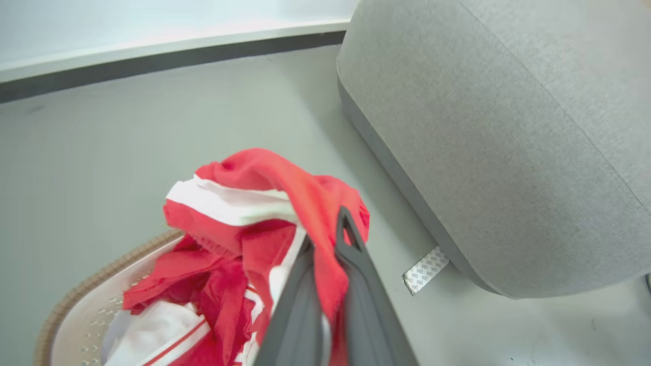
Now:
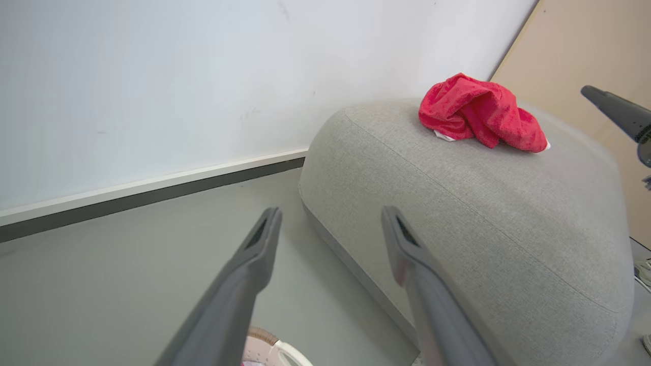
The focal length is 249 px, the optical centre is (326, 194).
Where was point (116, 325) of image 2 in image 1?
[151, 186]
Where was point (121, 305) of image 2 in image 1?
[153, 168]
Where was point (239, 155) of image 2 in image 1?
[268, 17]
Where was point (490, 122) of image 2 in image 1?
out of view
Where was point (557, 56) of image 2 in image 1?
out of view
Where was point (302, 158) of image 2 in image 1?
[339, 34]
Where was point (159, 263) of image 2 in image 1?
[186, 133]
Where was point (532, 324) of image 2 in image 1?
[577, 231]
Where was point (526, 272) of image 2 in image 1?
[594, 179]
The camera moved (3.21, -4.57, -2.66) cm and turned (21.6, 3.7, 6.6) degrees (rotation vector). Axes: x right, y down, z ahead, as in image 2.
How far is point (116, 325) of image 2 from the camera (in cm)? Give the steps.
Match in image 1: (151, 186)
Lens distortion: too large to triangulate
Estimated depth ~ 39.4 cm
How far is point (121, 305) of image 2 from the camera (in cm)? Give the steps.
Match in image 1: (153, 168)
Lens distortion: too large to triangulate
Estimated depth ~ 41.8 cm
